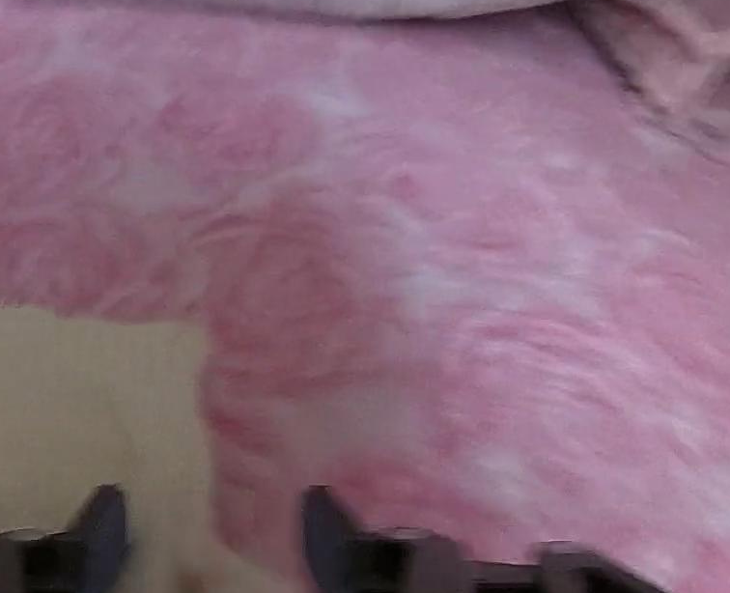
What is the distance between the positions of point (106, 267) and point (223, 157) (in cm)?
10.6

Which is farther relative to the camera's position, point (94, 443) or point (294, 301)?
point (294, 301)

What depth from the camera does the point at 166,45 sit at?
1.534 ft

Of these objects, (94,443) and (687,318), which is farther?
(687,318)

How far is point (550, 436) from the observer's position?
250 mm

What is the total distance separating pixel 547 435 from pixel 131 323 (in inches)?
6.18

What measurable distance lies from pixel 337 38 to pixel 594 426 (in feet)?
1.22

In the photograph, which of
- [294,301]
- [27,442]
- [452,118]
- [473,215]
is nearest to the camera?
[27,442]

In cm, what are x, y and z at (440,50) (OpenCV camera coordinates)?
(6.5, -19.1, 54.1)

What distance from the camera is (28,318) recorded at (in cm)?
23.3

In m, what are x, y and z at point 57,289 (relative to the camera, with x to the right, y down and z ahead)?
(-0.119, -0.003, 0.261)

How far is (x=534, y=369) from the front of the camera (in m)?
0.28

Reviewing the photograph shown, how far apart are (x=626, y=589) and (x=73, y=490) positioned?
15.4 centimetres

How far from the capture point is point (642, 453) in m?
0.25

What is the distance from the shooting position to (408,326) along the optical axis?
0.28 m

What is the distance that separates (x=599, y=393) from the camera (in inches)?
10.75

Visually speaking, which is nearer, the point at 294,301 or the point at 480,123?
the point at 294,301

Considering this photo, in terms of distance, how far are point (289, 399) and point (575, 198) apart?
0.23m

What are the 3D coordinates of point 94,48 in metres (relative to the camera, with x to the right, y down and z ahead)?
(-0.179, -0.174, 0.448)

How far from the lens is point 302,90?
0.44 m

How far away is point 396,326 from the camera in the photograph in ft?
0.92

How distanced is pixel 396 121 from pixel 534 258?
137mm

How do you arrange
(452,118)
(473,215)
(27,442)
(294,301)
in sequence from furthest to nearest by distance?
(452,118) → (473,215) → (294,301) → (27,442)
